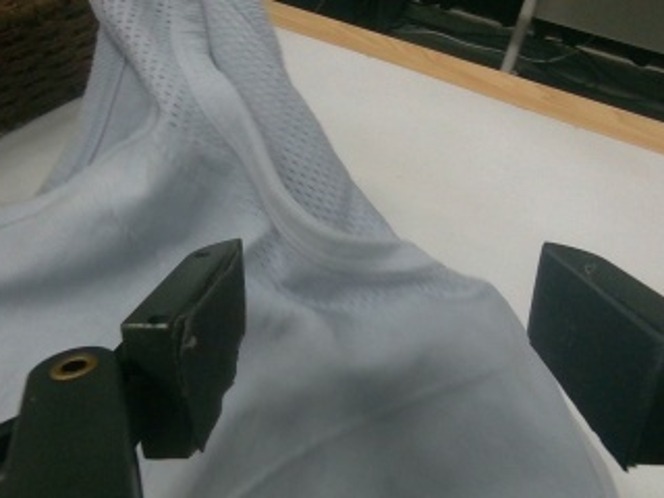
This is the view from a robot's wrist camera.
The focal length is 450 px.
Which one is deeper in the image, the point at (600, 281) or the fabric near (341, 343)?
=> the fabric near (341, 343)
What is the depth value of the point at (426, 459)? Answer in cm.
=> 18 cm
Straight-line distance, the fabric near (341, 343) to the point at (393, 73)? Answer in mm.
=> 301 mm
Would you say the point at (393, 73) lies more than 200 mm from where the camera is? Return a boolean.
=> true
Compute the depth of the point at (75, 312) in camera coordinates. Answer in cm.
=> 20 cm
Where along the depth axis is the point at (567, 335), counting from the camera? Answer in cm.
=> 8 cm
